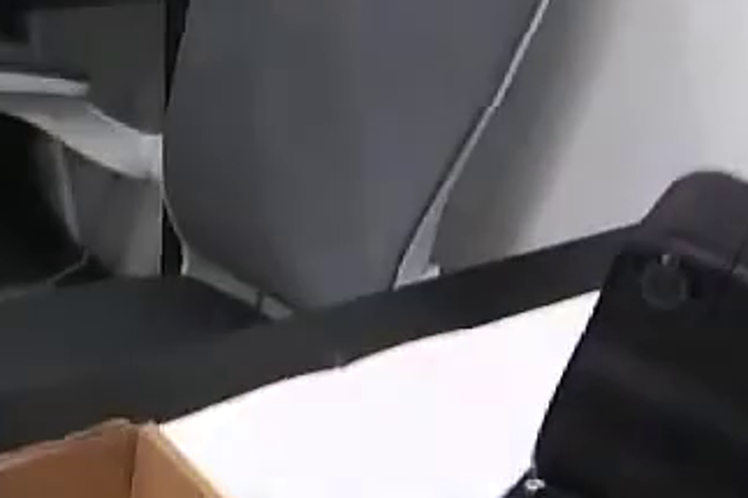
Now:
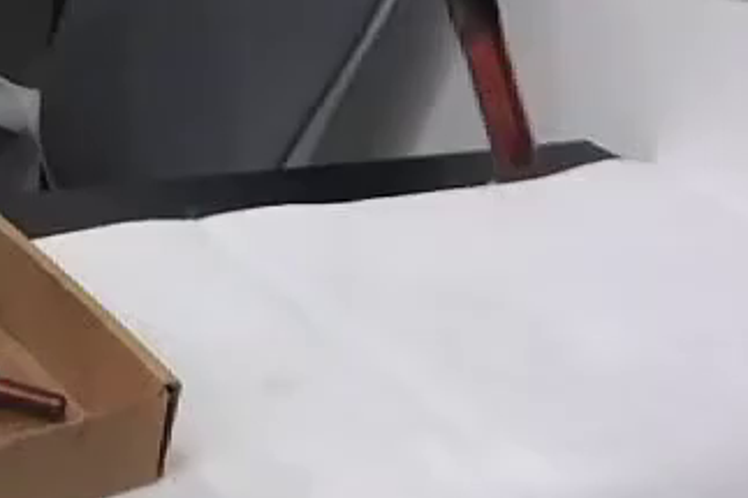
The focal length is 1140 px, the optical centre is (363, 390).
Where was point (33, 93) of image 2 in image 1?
[155, 139]
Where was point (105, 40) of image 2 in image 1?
[222, 91]
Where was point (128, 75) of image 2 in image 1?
[248, 127]
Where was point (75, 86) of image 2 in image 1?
[194, 135]
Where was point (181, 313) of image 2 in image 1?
out of view
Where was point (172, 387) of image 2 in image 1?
out of view
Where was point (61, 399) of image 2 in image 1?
out of view
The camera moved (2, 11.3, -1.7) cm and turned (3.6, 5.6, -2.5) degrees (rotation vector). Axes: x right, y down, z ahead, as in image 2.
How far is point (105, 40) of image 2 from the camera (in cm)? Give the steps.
Same point in image 1: (222, 91)
Lens distortion: small
Corrected for the turn = (222, 91) rotated by (-3.6, -5.6, 2.5) degrees = (122, 154)
Shift in y = 154 − 40 = 114 px
Pixels from centre = 154 − 390 = -236 px
Depth = (focal length × move down − pixels from centre × move ahead) / shift = (1140 × 11.3 − (-236) × (-1.7)) / 114 = (12882 − 401.2) / 114 = 12480.8 / 114 = 109.5 cm
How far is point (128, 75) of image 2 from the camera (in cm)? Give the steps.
Same point in image 1: (248, 127)
Lens distortion: small
Corrected for the turn = (248, 127) rotated by (-3.6, -5.6, 2.5) degrees = (146, 191)
Shift in y = 191 − 75 = 116 px
Pixels from centre = 191 − 390 = -199 px
Depth = (focal length × move down − pixels from centre × move ahead) / shift = (1140 × 11.3 − (-199) × (-1.7)) / 116 = (12882 − 338.3) / 116 = 12543.7 / 116 = 108.1 cm
